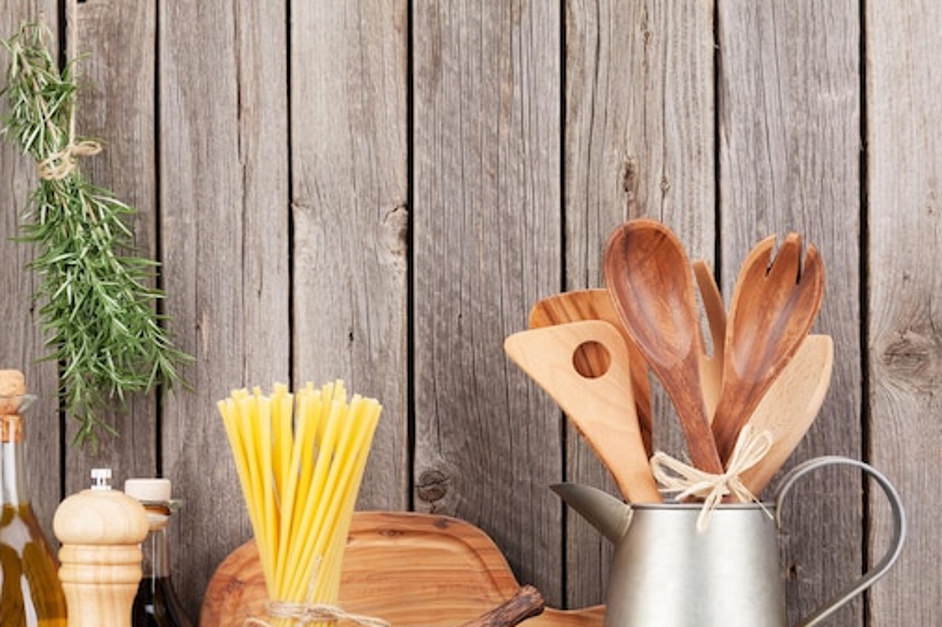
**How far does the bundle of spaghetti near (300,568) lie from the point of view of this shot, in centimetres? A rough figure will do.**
Roughly 146 centimetres

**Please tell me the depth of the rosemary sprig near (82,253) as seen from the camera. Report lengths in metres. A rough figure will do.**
Roughly 1.57 metres

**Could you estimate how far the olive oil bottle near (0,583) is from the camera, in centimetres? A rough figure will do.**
Roughly 150 centimetres

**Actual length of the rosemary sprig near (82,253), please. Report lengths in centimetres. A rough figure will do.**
Roughly 30 centimetres

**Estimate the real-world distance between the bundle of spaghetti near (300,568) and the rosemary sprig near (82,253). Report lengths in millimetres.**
Roughly 293 millimetres

